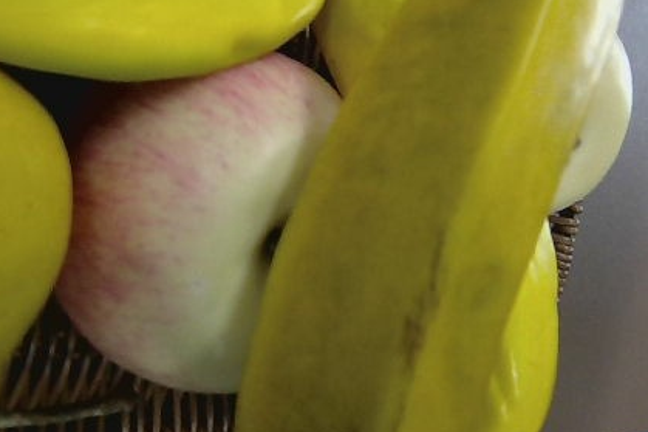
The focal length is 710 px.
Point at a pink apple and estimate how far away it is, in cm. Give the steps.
Pixel: (192, 168)
Edge pixels: (119, 363), (224, 71)
Size in pixels = √((224 − 119)² + (363 − 71)²) = 310 px
Actual size ≈ 6.5 cm
Distance = focal length × actual size / size in pixels = 710 × 6.5 / 310 = 14.9 cm
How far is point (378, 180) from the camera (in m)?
0.117
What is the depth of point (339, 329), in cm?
11.4
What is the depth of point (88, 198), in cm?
14.1
